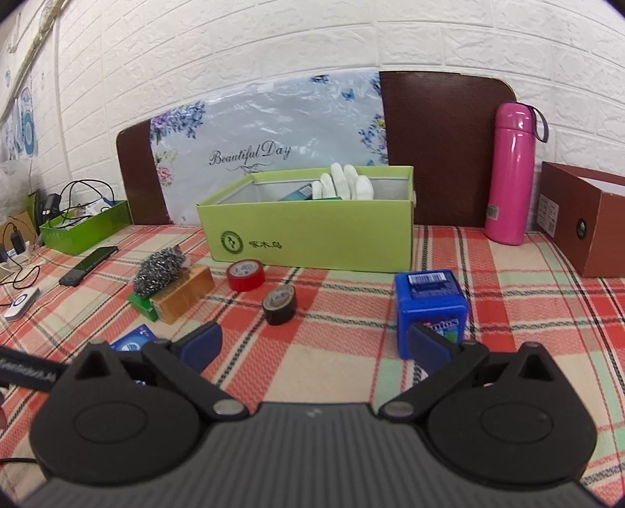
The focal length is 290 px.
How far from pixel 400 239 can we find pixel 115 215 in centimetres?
71.3

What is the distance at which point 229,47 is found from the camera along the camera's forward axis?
1.413 feet

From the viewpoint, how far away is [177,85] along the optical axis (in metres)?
0.49

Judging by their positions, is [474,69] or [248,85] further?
[248,85]

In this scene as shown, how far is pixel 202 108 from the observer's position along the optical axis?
47.9 cm

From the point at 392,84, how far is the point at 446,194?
191 mm

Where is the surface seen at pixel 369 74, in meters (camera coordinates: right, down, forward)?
(0.086, -0.274, 0.380)

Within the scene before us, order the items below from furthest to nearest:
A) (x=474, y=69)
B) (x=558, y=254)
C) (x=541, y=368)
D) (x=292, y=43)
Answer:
(x=292, y=43), (x=474, y=69), (x=558, y=254), (x=541, y=368)

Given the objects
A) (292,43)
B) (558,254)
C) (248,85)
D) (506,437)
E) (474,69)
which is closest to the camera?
(506,437)

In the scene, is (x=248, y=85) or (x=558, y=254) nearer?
(x=558, y=254)

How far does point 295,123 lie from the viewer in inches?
17.50

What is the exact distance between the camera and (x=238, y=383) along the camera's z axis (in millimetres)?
218

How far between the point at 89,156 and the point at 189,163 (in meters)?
0.48

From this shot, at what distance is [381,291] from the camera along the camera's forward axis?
12.19 inches

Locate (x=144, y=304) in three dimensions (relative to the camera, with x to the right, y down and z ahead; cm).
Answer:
(-20.3, 6.2, 30.3)

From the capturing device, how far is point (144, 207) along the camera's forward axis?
646mm

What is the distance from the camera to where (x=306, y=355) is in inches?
9.53

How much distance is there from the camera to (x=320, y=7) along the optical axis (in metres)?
0.36

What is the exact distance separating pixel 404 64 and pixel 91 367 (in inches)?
19.52

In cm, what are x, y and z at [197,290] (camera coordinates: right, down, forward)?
(-14.0, 4.6, 33.0)

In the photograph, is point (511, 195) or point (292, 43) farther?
point (292, 43)

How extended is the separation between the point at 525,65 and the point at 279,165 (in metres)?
0.47

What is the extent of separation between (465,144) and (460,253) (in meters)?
0.17
